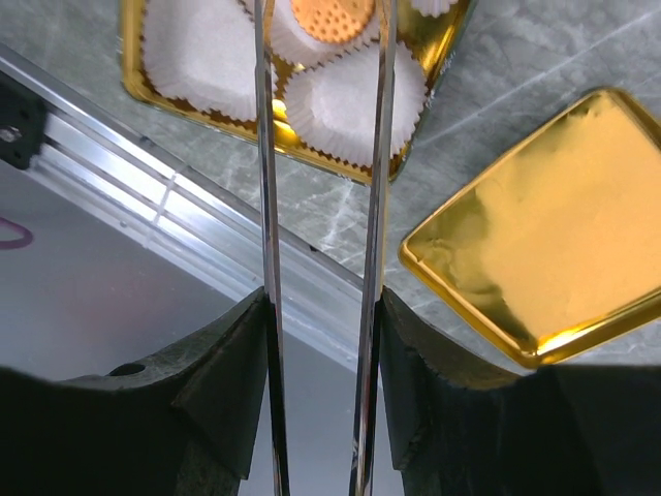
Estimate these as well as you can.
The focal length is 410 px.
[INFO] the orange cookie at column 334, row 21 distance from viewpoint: 0.226m
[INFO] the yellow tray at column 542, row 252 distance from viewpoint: 0.301m
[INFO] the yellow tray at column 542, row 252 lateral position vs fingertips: 0.157m to the right
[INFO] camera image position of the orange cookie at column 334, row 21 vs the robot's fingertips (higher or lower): higher
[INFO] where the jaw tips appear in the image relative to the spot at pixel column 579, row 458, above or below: above
